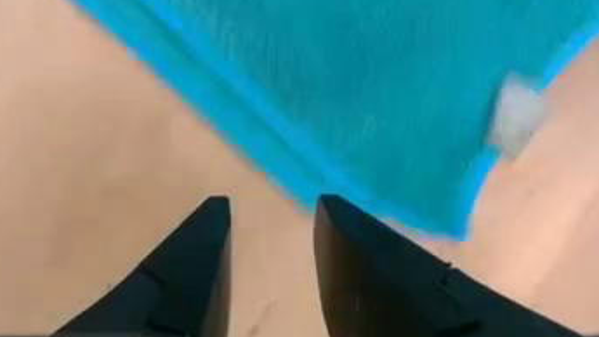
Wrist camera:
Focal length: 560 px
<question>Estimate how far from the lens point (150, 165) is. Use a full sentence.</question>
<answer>In this image, the depth of point (150, 165) is roughly 156 millimetres.</answer>
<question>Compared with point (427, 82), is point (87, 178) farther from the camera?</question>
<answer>No</answer>
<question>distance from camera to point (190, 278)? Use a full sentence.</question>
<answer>Measured from the camera, point (190, 278) is 71 millimetres away.</answer>
